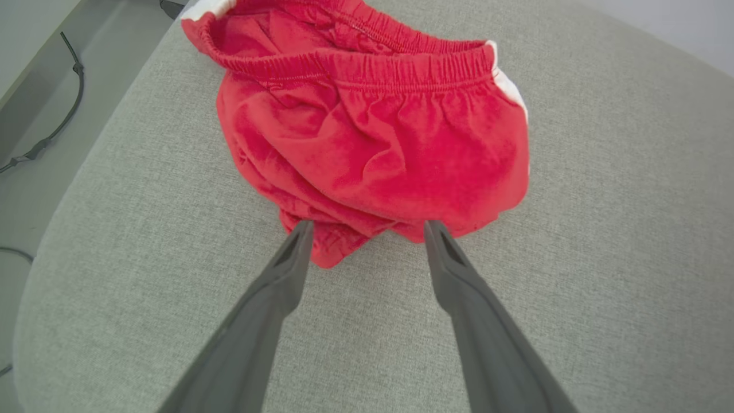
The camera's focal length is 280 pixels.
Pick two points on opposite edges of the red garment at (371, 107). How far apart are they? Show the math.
Actual size: about 15.8 cm
Edge pixels: (228, 142), (505, 76)
Size in pixels = sqrt((505 - 228)^2 + (142 - 76)^2) = 285 px
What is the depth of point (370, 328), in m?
0.15
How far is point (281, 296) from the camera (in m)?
0.08
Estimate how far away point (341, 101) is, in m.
0.15
